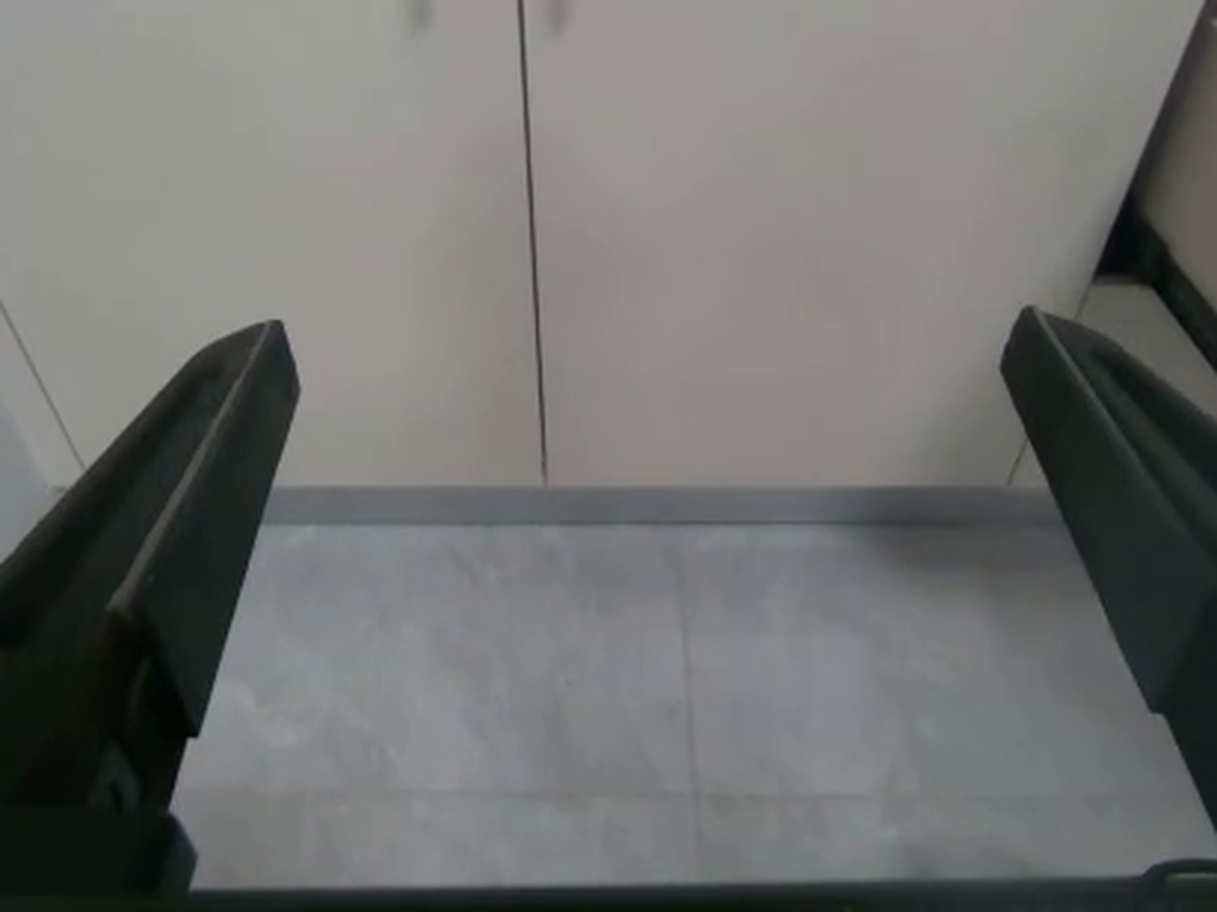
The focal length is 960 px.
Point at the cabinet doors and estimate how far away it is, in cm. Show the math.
Location: (827, 143)
Opposite edges: (531, 165), (1132, 165)
Size in pixels = 1132 − 531 = 601 px
Real size ≈ 40.2 cm
Depth = focal length × real size ÷ size in pixels = 960 × 40.2 ÷ 601 = 64.2 cm
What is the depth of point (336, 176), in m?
0.636
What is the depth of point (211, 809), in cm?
76.3
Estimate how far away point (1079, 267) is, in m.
0.695
